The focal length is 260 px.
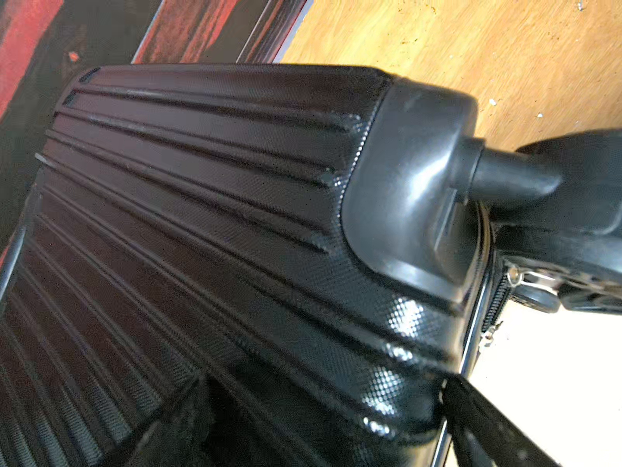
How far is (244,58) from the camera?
404 millimetres

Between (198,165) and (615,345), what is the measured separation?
0.318 m

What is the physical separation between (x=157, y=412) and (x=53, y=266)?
0.152 metres

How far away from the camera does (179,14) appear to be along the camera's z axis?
312 mm

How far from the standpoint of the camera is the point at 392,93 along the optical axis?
80mm

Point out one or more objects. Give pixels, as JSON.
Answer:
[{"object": "zippers", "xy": [496, 298]}]

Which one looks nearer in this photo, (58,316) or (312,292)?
(312,292)

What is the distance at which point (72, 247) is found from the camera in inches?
6.27

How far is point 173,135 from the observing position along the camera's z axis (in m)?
0.127

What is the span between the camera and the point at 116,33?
0.907 ft

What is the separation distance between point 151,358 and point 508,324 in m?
0.271

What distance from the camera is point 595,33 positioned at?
0.236 meters

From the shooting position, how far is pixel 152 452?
0.223ft

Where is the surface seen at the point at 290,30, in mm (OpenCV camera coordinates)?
(-30, -279, 383)

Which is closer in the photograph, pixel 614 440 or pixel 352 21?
pixel 614 440

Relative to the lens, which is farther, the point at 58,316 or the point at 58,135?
the point at 58,135

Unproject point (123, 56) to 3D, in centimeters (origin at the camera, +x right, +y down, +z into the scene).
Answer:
(-20.8, -18.5, 29.1)

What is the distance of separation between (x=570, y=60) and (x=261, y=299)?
347 millimetres
